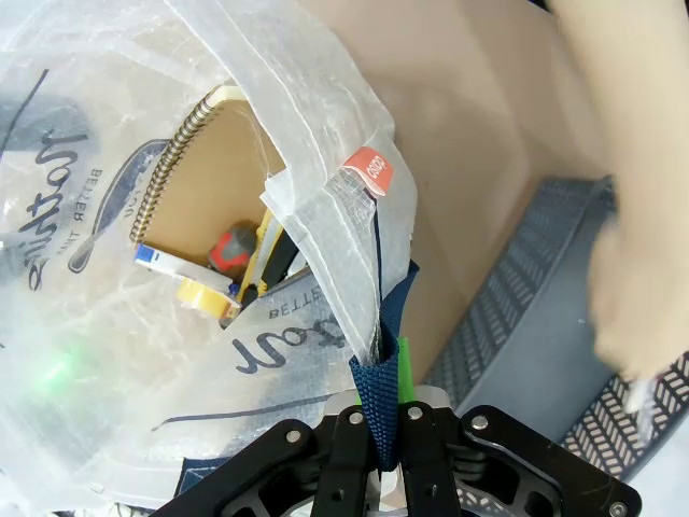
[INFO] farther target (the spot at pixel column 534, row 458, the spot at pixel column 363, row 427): spot at pixel column 363, row 427
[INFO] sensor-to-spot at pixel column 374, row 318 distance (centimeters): 10.8
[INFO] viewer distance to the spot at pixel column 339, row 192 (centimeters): 10.8
